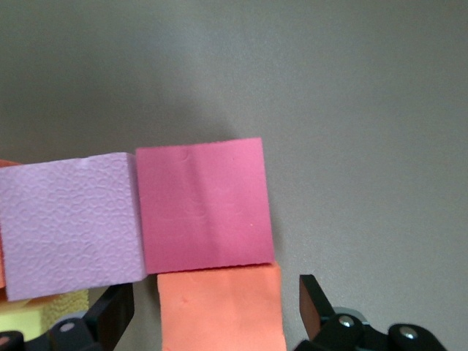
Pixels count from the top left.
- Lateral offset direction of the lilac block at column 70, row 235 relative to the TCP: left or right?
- left
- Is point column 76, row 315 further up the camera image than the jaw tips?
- no
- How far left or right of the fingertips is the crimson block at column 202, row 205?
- left by 5 millimeters
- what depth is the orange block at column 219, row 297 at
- 128 millimeters
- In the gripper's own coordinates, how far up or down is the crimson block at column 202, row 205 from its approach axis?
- up by 51 millimeters
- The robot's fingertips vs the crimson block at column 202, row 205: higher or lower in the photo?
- lower
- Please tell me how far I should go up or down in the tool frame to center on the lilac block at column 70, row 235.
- up by 40 millimeters
